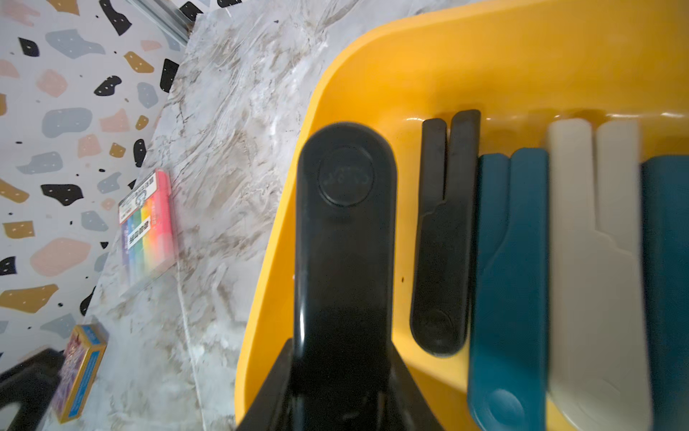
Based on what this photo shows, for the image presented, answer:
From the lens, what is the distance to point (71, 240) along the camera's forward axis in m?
0.377

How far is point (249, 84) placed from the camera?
310mm

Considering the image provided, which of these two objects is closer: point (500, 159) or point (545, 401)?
point (545, 401)

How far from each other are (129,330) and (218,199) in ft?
0.659

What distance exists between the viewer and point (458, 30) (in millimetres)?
129

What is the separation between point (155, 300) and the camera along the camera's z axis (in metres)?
0.299

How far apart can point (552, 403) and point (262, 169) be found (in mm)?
273

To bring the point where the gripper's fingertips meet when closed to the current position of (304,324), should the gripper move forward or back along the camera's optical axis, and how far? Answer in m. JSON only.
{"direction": "back", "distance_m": 0.026}

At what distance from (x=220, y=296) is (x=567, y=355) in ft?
0.891

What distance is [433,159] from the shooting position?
0.520 feet

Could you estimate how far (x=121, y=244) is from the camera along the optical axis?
36.1 centimetres

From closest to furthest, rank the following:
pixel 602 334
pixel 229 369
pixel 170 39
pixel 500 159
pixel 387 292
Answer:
1. pixel 387 292
2. pixel 602 334
3. pixel 500 159
4. pixel 229 369
5. pixel 170 39

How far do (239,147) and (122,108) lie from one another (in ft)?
0.897

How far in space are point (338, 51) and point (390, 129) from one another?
0.397 ft

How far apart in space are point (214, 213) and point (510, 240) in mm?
287

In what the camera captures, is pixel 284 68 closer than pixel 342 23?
No

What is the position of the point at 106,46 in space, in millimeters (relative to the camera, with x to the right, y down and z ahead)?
(-357, -239, 367)

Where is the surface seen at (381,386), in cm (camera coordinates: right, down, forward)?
(1.2, 4.6, 6.9)

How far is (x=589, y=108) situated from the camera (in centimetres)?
14.0

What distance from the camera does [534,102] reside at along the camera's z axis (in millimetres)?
149

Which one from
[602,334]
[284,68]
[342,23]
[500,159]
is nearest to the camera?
[602,334]

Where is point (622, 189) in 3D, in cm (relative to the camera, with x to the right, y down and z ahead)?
(13.4, -1.1, 11.4)

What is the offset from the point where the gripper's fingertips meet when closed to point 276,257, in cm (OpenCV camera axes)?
(-3.7, -2.7, 4.4)

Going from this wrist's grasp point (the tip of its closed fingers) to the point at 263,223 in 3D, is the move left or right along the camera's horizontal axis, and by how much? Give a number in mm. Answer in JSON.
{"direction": "left", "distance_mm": 79}

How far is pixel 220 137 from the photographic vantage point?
31.3 centimetres

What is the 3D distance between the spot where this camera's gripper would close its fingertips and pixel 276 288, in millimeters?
60

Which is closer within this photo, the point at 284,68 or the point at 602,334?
the point at 602,334
